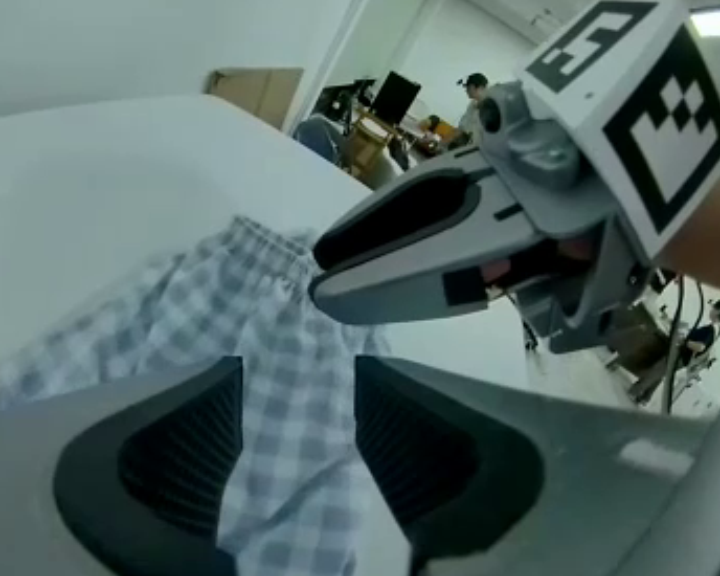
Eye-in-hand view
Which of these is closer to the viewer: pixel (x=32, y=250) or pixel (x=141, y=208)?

pixel (x=32, y=250)

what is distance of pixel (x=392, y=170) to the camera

2688 mm

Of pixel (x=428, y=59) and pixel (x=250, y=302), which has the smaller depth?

pixel (x=250, y=302)

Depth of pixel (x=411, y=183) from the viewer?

174 mm

